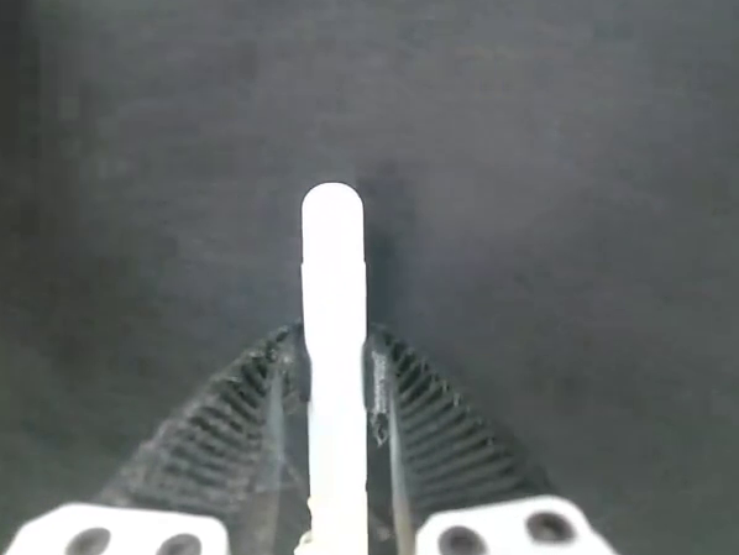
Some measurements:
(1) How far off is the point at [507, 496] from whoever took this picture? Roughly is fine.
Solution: 3 inches or so.
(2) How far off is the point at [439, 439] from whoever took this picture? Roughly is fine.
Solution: 4 inches or so.
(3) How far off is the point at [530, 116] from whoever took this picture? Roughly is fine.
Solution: 5 inches or so.
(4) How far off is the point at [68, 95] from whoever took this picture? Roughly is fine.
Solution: 5 inches or so.
